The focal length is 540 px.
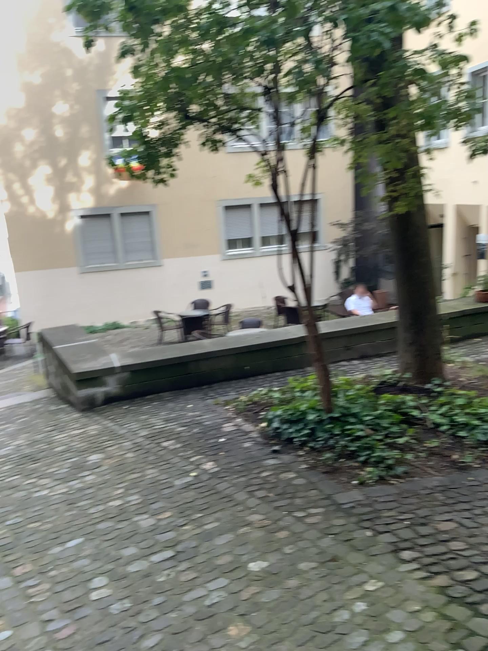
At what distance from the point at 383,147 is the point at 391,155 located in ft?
0.48

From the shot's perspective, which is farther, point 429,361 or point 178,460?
point 429,361

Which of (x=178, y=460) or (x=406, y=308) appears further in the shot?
(x=406, y=308)

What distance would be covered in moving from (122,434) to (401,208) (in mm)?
2985

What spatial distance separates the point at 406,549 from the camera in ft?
8.32

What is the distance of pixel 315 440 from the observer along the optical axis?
3.90 m

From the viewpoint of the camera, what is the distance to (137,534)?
9.42ft

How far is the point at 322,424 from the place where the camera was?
158 inches

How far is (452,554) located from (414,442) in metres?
1.29

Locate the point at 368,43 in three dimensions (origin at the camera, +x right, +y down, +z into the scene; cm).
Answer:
(61, -133, 262)

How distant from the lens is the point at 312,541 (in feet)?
8.71

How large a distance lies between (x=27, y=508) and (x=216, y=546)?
133 cm

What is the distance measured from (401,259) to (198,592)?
10.5ft

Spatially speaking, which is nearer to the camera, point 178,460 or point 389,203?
point 178,460

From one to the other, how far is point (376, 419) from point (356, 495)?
103cm

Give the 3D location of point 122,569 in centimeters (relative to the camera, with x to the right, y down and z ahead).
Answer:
(-57, 118, 256)

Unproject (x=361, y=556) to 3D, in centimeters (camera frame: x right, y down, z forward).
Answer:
(54, 110, 249)

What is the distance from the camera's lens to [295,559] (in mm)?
2520

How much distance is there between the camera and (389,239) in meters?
4.68

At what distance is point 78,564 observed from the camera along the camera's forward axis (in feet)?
8.63

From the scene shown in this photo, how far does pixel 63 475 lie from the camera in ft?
12.4
